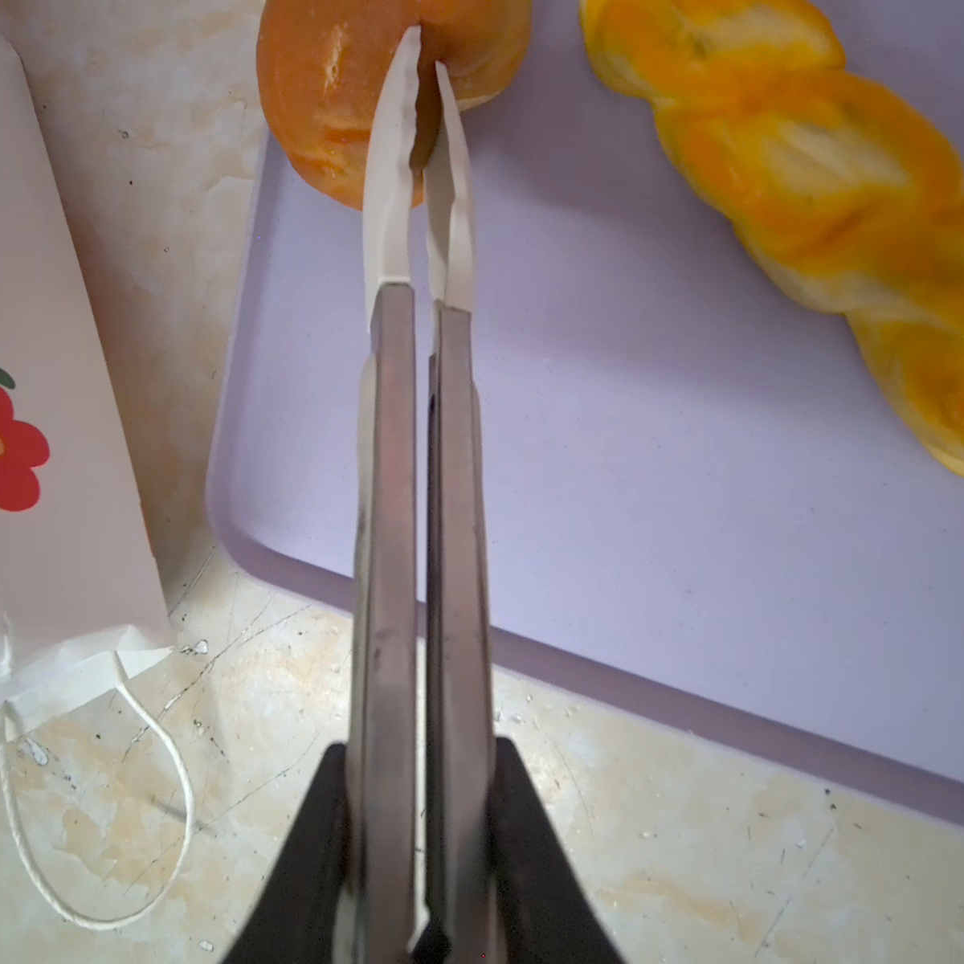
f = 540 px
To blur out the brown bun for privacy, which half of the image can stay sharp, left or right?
right
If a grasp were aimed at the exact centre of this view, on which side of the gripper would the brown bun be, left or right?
left
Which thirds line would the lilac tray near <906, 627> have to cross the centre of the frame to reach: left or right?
left
